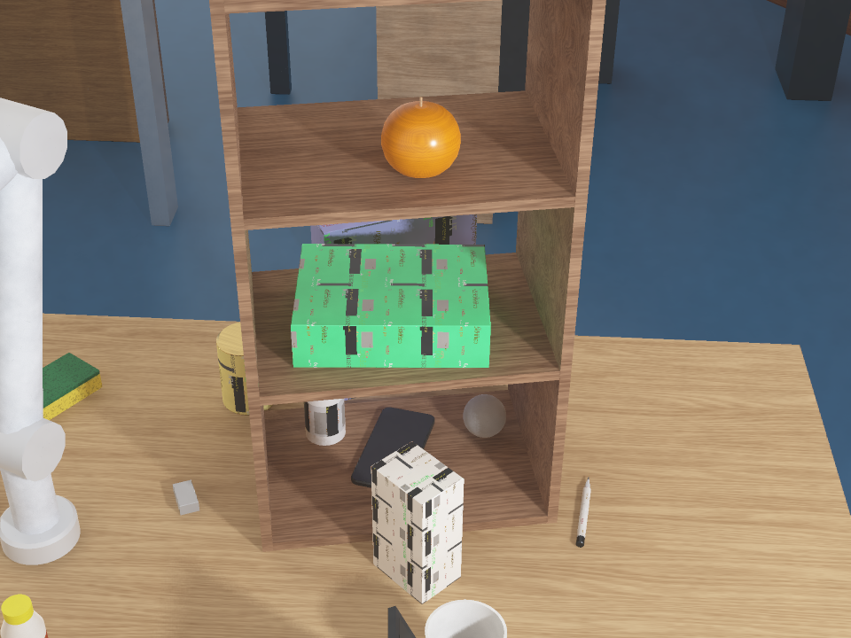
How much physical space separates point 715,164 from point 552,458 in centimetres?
249.3

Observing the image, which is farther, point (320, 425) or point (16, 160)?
point (320, 425)

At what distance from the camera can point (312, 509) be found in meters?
1.562

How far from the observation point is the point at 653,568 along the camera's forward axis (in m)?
1.504

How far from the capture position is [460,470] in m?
1.622

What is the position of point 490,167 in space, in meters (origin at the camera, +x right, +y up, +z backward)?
(0.069, 0.160, -1.339)

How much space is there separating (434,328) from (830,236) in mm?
2366

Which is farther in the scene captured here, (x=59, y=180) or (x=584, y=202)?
(x=59, y=180)

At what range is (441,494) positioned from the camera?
1.380 metres

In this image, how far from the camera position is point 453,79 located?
3.263 metres

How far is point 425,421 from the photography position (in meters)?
1.687

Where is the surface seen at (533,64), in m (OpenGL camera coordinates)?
(0.122, 0.289, -1.437)

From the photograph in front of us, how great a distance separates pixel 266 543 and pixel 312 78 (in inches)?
116.76

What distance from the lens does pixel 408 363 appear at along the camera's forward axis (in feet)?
4.668

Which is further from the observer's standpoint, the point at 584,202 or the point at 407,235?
the point at 407,235

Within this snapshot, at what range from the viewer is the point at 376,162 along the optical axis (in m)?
1.347

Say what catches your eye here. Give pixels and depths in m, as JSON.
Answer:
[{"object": "block", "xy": [185, 497], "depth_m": 1.574}, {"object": "ball", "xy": [484, 416], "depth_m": 1.637}]

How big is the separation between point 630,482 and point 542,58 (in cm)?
56.4
